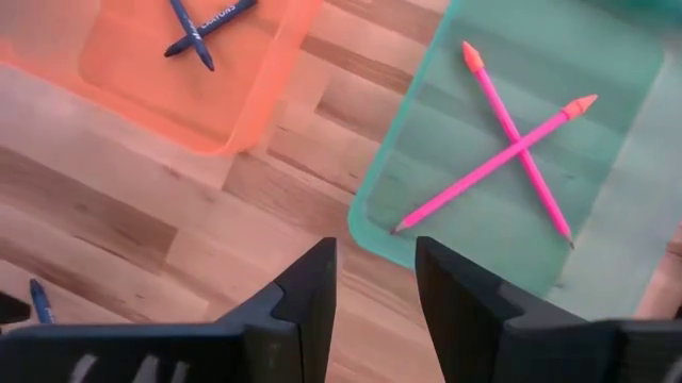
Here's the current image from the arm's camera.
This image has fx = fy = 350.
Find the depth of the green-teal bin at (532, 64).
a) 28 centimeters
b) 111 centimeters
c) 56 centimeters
a)
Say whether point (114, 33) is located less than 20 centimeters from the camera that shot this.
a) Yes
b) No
b)
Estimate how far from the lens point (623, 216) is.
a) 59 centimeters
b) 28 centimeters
b)
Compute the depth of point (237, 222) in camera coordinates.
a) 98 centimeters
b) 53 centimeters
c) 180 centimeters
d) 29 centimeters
d)
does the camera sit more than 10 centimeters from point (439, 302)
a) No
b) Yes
a)
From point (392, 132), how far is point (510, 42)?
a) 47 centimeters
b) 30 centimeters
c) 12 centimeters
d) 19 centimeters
c)
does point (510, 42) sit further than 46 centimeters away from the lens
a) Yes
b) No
b)
